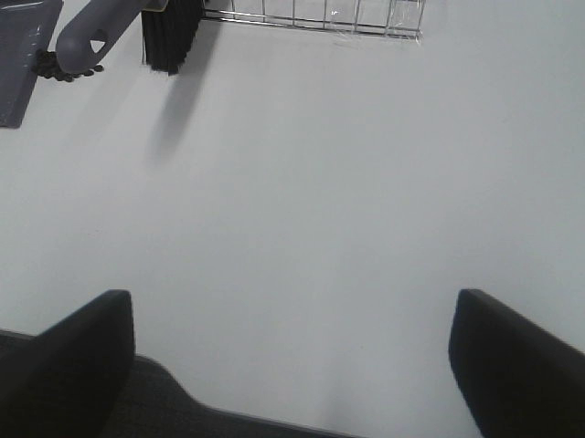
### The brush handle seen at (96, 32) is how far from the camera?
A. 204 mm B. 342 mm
B

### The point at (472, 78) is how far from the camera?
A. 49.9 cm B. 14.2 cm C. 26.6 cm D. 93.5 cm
A

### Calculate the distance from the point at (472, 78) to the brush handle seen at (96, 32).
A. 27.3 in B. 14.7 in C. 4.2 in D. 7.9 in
B

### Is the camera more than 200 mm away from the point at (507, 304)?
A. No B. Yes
B

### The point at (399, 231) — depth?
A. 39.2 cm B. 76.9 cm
A

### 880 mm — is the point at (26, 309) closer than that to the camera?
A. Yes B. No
A

